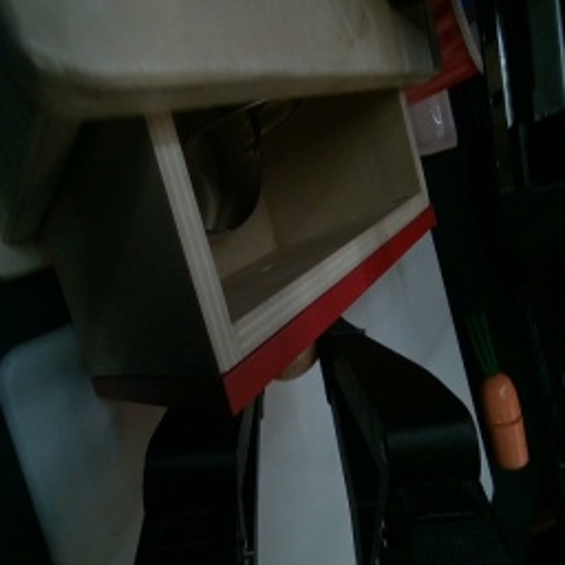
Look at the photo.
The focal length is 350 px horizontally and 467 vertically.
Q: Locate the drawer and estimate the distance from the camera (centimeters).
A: 332,201, 19 cm
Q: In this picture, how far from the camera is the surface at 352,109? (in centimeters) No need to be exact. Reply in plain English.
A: Somewhere near 17 cm.
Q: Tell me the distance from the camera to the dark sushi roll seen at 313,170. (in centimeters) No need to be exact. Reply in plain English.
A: No dark sushi roll in view, so I can't say.
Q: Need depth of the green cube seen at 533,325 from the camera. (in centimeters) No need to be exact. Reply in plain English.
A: I can't find the green cube in this picture.
